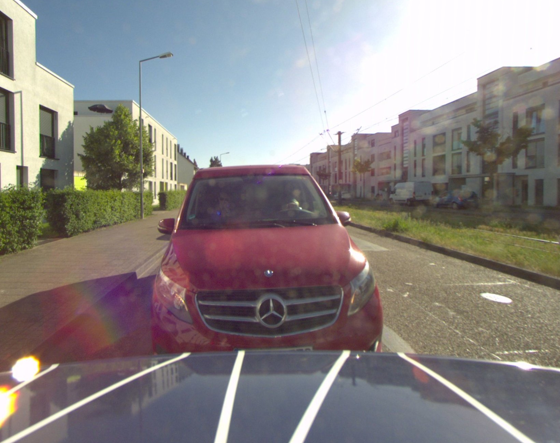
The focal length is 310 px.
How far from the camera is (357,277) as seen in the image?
255cm

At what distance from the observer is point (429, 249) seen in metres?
8.14

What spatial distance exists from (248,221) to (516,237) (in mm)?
10154

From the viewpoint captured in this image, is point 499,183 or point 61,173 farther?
point 499,183

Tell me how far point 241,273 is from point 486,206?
33762 mm

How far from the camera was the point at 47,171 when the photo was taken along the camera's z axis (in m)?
13.2

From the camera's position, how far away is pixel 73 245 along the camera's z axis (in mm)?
8286

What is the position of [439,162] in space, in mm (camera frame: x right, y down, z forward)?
(20084, -7795, 42552)

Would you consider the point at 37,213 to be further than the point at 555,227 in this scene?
No

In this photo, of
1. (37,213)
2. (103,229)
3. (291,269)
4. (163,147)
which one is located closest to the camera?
(291,269)

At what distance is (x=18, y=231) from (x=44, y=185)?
8.21m

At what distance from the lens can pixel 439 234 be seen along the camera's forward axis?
996 cm

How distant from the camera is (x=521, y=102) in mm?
29925

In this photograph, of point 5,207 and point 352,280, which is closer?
point 352,280

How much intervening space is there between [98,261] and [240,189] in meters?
5.05

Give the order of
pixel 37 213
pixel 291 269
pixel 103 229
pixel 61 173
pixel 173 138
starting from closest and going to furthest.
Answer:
pixel 291 269 → pixel 37 213 → pixel 103 229 → pixel 61 173 → pixel 173 138

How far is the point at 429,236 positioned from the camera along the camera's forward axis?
9.51 metres

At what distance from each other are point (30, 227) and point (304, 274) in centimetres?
772

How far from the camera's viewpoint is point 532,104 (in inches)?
1141

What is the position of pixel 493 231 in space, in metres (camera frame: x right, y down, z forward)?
(7.72, 0.29, 12.65)

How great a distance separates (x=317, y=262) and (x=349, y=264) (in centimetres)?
30

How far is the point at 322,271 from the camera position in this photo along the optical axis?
8.25ft

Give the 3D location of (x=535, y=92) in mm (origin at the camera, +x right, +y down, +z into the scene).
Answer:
(21356, -11095, 28587)
